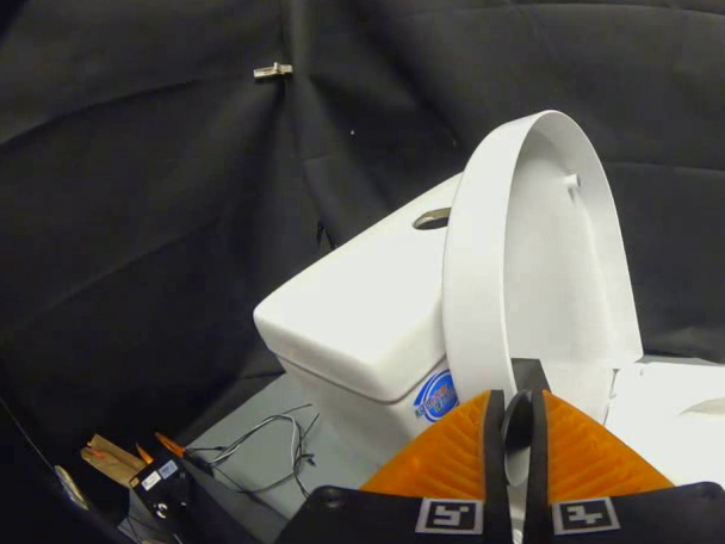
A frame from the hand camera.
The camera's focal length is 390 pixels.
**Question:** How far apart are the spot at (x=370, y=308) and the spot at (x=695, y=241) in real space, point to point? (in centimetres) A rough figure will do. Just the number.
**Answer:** 80

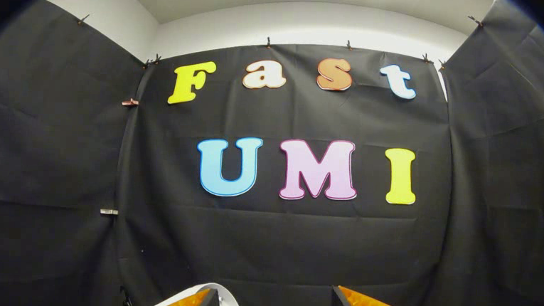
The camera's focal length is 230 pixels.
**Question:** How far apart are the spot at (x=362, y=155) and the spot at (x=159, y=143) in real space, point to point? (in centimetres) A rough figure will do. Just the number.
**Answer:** 113

